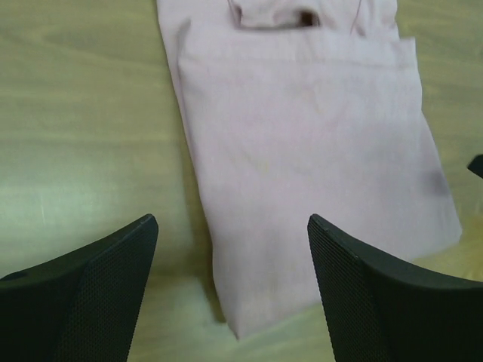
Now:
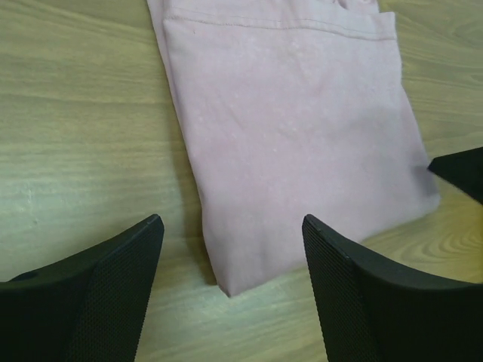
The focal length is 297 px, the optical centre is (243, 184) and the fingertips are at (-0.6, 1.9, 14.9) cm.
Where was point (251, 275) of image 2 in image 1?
[261, 311]
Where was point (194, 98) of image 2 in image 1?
[207, 137]
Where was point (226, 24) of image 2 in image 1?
[240, 61]
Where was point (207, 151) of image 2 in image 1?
[219, 191]
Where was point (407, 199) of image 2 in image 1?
[425, 233]
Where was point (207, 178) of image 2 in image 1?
[218, 219]
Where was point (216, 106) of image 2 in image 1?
[228, 144]
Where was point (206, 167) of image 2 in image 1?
[216, 207]
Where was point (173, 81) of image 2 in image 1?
[187, 120]
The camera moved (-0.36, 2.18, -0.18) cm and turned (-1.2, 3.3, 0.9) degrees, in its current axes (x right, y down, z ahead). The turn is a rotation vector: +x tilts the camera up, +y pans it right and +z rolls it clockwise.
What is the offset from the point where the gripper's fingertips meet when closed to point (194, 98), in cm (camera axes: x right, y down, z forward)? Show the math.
Same point in image 1: (207, 137)
Lens distortion: small
With the camera's turn undone = (207, 137) rotated by (1.2, -3.3, -0.9) degrees = (189, 131)
Parallax in y = 131 − 98 = 33 px
Pixels from centre = 131 − 184 = -53 px
Depth = (focal length × move down − pixels from centre × move ahead) / parallax = (297 × 2.18 − (-53) × (-0.18)) / 33 = (647.46 − 9.54) / 33 = 637.92 / 33 = 19.3 cm
Right of the camera = (x − centre x) × depth / focal length = (194 − 243) × 19.3 / 297 = -3.2 cm
Down from the camera = (y − centre y) × depth / focal length = (98 − 184) × 19.3 / 297 = -5.6 cm
From the fingertips = (right, down, depth) − fingertips = (-3.2, -5.6, 19.3) − (-0.6, 1.9, 14.9) = (-2.6, -7.5, 4.4) cm
Would closing now pinch that exact spot? no
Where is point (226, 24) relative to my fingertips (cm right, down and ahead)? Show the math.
Same point in image 1: (240, 61)
Lens distortion: small
With the camera's turn undone = (240, 61) rotated by (1.2, -3.3, -0.9) degrees = (221, 54)
Parallax in y = 54 − 24 = 30 px
Pixels from centre = 54 − 184 = -130 px
Depth = (focal length × move down − pixels from centre × move ahead) / parallax = (297 × 2.18 − (-130) × (-0.18)) / 30 = (647.46 − 23.4) / 30 = 624.06 / 30 = 20.8 cm
Right of the camera ≈ -1.2 cm
Down from the camera ≈ -11.4 cm
From the fingertips = (right, down, depth) − fingertips = (-1.2, -11.4, 20.8) − (-0.6, 1.9, 14.9) = (-0.6, -13.3, 5.9) cm
Would closing now pinch that exact spot? no
